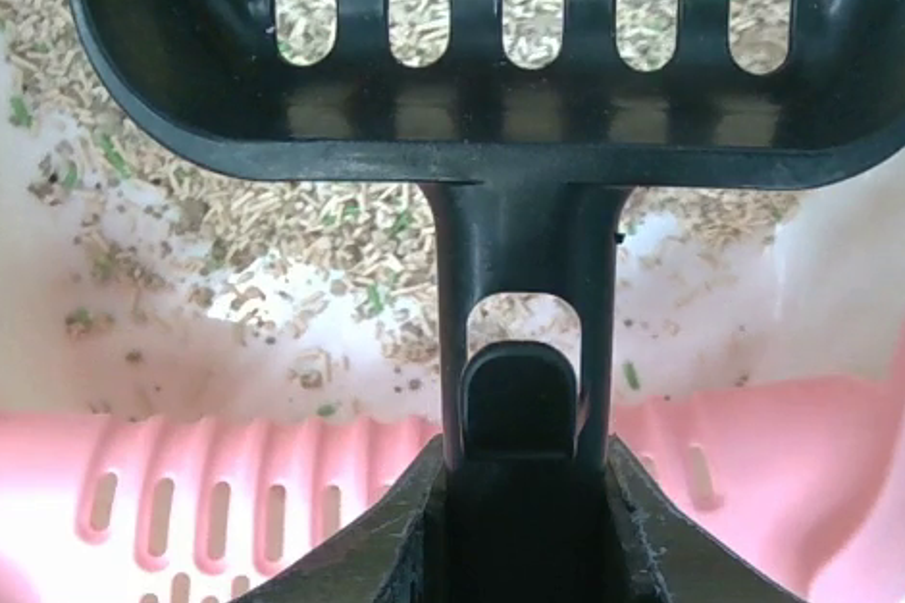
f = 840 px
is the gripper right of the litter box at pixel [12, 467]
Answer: Yes.
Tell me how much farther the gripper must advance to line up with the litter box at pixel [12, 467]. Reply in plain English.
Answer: Approx. 0.012 m.
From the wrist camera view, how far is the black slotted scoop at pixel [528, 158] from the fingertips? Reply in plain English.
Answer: The fingertips are 0.066 m from the black slotted scoop at pixel [528, 158].
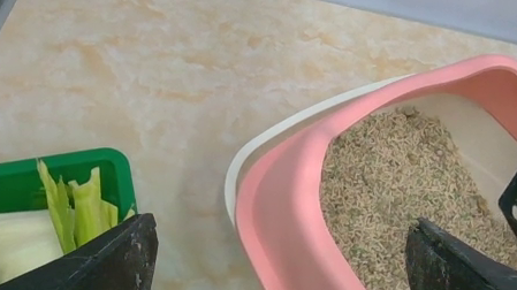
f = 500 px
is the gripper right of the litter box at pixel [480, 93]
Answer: No.
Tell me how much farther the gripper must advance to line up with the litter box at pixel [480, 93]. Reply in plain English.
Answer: Approx. 0.245 m.
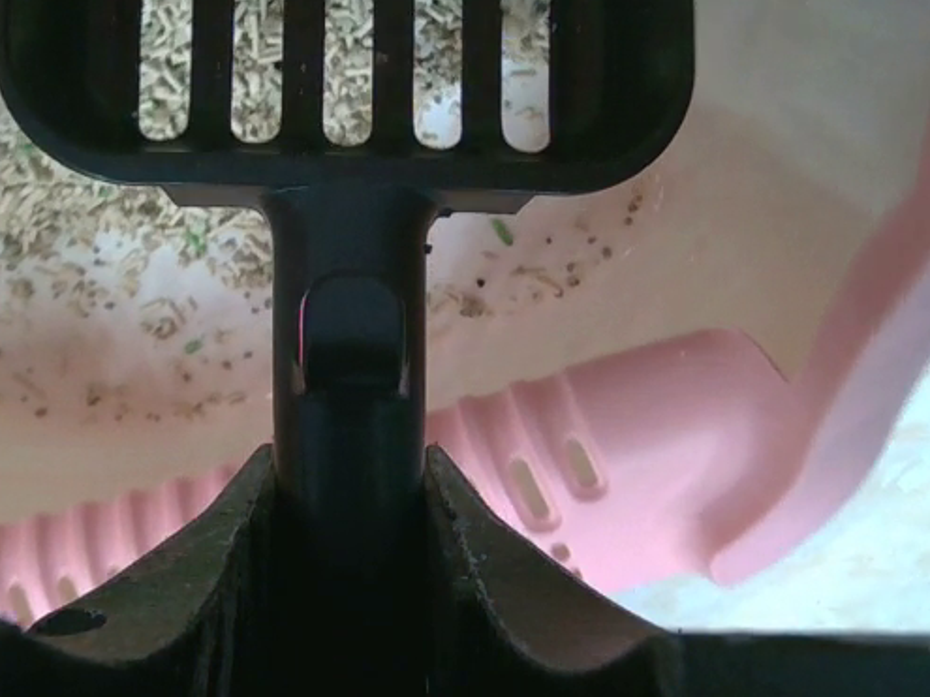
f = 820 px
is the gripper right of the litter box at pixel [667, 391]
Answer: No.
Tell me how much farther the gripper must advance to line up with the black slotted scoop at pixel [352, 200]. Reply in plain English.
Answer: Approx. 0.009 m.
